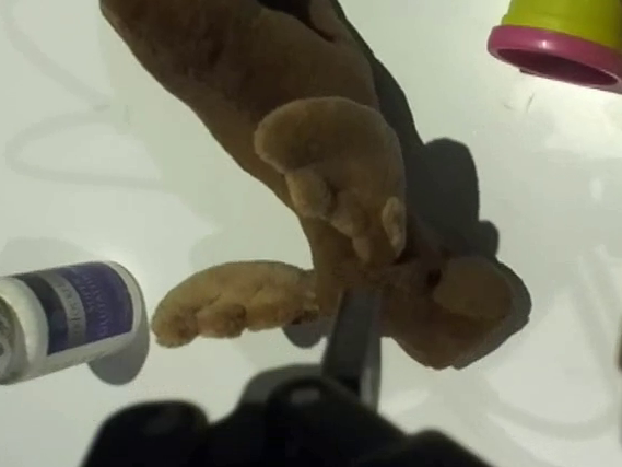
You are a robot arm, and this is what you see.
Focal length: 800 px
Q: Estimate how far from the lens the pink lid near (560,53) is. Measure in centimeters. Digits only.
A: 24.3
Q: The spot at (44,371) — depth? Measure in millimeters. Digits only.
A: 369
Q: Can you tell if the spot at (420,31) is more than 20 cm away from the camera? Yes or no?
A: Yes
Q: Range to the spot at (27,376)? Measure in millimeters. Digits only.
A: 364
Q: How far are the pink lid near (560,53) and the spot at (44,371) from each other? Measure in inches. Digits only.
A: 10.1
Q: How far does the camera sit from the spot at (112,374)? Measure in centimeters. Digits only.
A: 42.3
